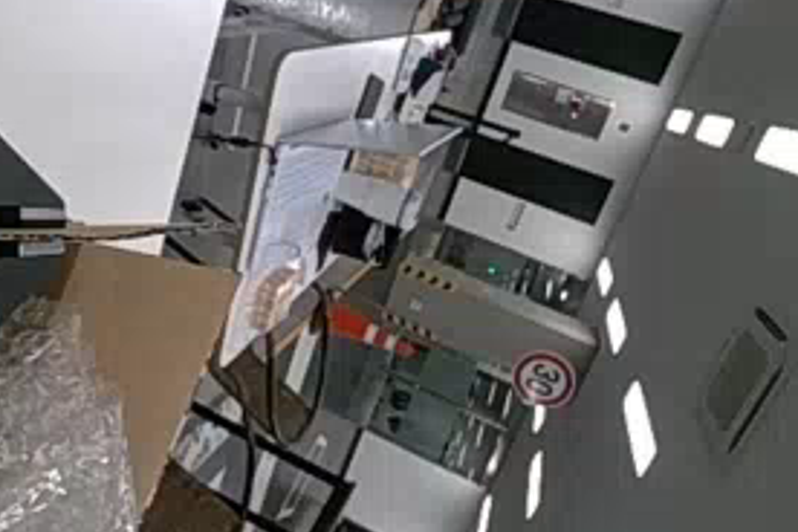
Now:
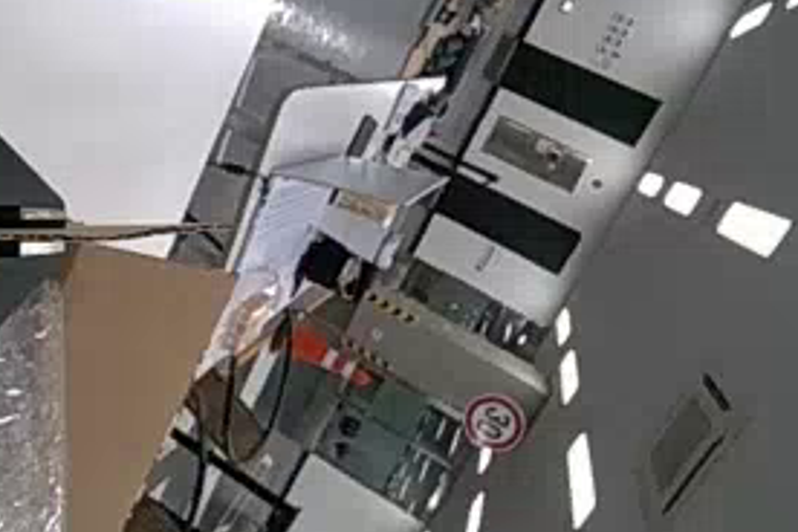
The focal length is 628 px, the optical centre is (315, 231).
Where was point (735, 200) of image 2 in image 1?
[771, 125]
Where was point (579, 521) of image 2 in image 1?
[642, 469]
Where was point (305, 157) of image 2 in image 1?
[310, 123]
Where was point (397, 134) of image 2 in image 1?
[407, 92]
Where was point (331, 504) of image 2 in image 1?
[390, 478]
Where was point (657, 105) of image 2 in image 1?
[678, 38]
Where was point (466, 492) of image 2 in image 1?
[524, 453]
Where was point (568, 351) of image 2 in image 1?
[612, 301]
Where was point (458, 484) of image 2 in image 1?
[515, 445]
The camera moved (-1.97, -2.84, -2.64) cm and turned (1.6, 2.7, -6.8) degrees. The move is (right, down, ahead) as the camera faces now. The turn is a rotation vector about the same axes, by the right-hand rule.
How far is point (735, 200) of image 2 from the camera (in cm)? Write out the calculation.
In image 1: (771, 125)
Lens distortion: small
With the camera's turn undone = (771, 125) rotated by (-1.6, -2.7, 6.8) degrees = (734, 197)
Disparity in y = 197 - 200 = -3 px, too small to triangulate
Depth ≈ 524.9 cm
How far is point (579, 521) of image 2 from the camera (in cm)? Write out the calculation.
In image 1: (642, 469)
Lens distortion: small
With the camera's turn undone = (642, 469) rotated by (-1.6, -2.7, 6.8) degrees = (578, 519)
Disparity in y = 519 - 521 = -2 px, too small to triangulate
Depth ≈ 478.5 cm
